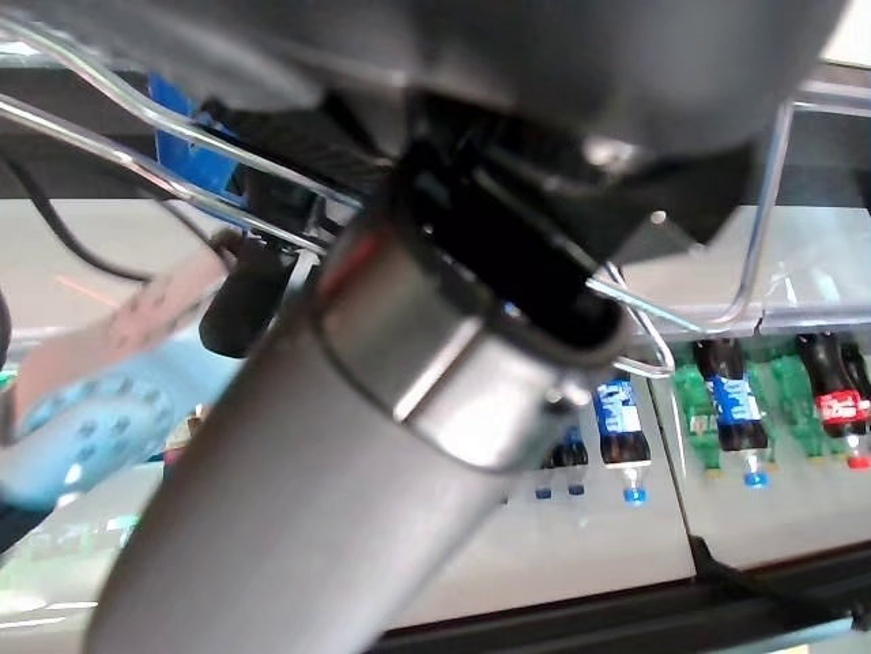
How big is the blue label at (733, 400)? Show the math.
Physical size ≈ 6.3 cm
Edges: (727, 379), (740, 423)
Apparent size = √((740 - 727)² + (423 - 379)²) = 46 px
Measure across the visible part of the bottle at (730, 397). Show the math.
Physical size ≈ 21.7 cm
Edges: (714, 340), (757, 487)
Apparent size = √((757 - 714)² + (487 - 340)²) = 153 px
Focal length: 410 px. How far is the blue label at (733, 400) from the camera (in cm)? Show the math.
Distance = focal length · physical size / apparent size = 410 · 6.3 / 46 = 56.2 cm
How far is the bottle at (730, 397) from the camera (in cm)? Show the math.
Distance = focal length · physical size / apparent size = 410 · 21.7 / 153 = 58.2 cm
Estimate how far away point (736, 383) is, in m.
0.594
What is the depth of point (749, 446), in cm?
57.6
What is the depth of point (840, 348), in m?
0.644
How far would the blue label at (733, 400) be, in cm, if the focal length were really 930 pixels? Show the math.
Distance = focal length · physical size / apparent size = 930 · 6.3 / 46 = 127.4 cm
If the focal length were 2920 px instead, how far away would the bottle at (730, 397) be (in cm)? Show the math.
Distance = focal length · physical size / apparent size = 2920 · 21.7 / 153 = 414.1 cm
